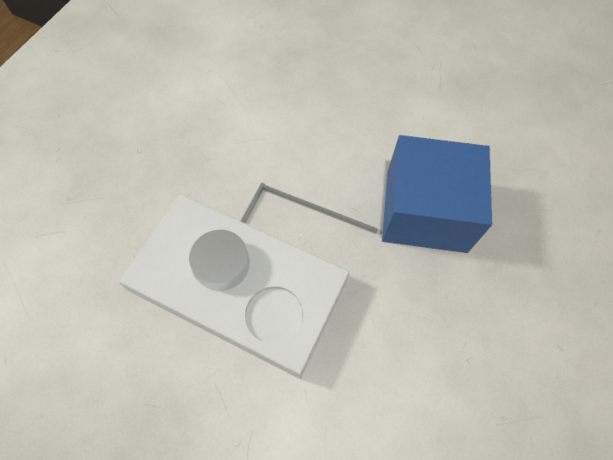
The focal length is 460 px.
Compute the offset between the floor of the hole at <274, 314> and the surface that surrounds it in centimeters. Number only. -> 0.3
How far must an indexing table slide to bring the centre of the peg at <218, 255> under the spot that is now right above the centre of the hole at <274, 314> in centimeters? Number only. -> 3.7
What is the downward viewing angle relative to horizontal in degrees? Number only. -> 65
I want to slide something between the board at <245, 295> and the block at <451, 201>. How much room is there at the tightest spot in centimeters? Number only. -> 3.1
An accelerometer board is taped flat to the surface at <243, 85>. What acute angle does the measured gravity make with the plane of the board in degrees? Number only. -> 90
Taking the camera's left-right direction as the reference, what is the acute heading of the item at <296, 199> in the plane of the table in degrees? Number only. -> 23
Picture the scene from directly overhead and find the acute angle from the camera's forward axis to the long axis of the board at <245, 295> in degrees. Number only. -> 66
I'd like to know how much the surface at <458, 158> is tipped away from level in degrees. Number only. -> 0
